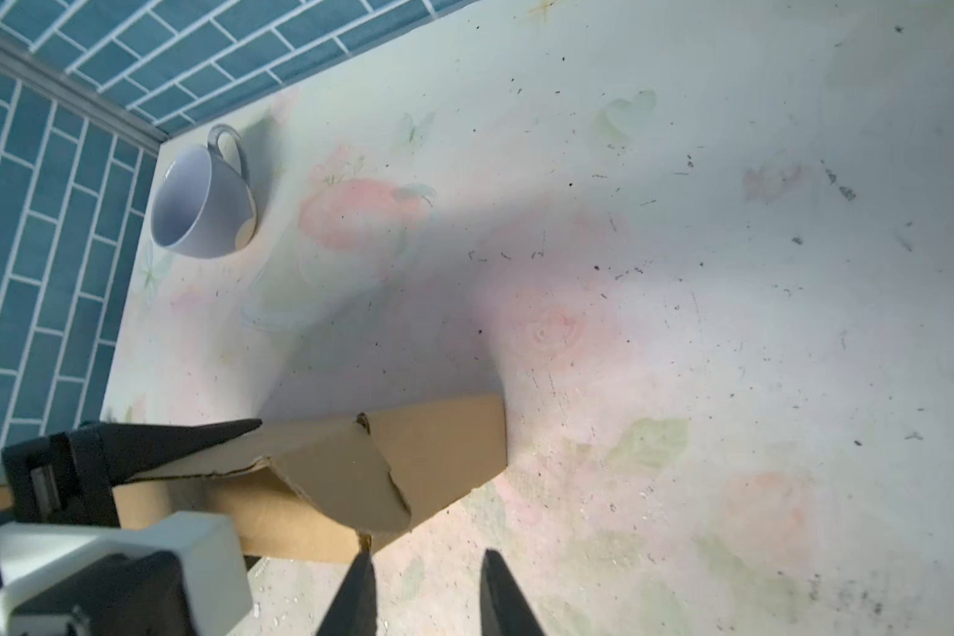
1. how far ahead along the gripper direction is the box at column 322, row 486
About 32 mm.
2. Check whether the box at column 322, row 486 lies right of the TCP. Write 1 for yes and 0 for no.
0
